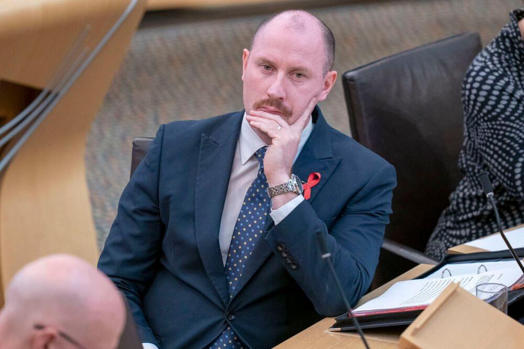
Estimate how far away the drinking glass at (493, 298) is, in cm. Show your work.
Edges: (475, 286), (508, 305)
Physical span ≈ 6.6 cm
Span in the image = √((508 − 475)² + (305 − 286)²) = 38 px
Focal length ≈ 3590 px
Depth = focal length × physical span / span in the image = 3590 × 6.6 / 38 = 623.5 cm
